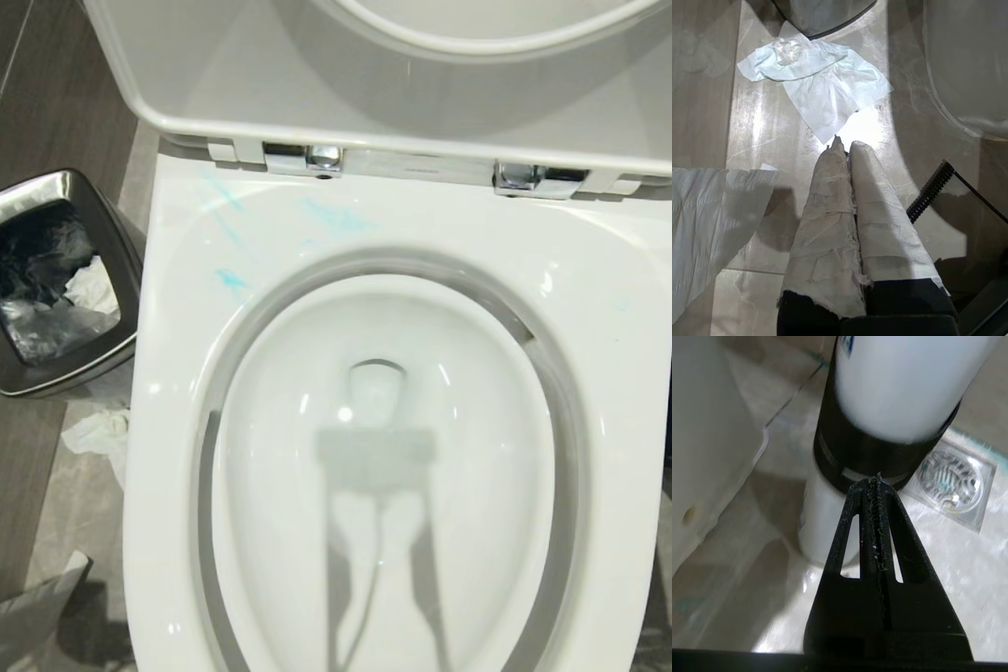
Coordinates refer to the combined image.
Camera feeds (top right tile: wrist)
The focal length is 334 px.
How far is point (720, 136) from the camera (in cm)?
58.4
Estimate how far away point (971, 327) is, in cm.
40.7
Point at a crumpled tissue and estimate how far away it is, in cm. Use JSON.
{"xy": [820, 81], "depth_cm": 61.0}
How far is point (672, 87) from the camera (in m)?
0.389
